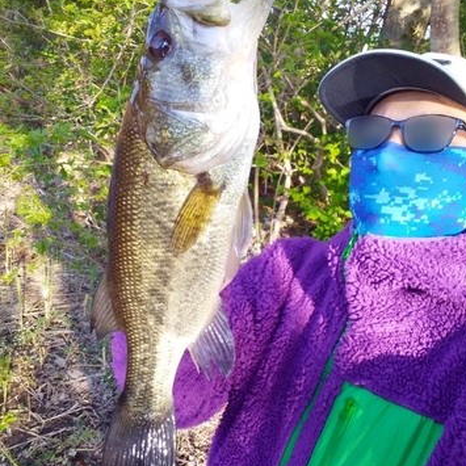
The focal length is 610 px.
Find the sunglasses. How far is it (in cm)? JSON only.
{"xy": [411, 131], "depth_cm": 65.5}
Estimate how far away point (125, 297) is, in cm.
67.0
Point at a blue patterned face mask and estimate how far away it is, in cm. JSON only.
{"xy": [424, 189], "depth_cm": 65.0}
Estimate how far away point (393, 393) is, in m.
0.575
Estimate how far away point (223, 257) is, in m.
0.649
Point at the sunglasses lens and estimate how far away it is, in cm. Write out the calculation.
Position in the image: (428, 133)
Edge pixels: (403, 137), (454, 127)
Apparent size = √((454 - 403)² + (137 - 127)²) = 52 px
Physical size ≈ 5.5 cm
Distance from the camera = focal length × physical size / apparent size = 610 × 5.5 / 52 = 64.5 cm
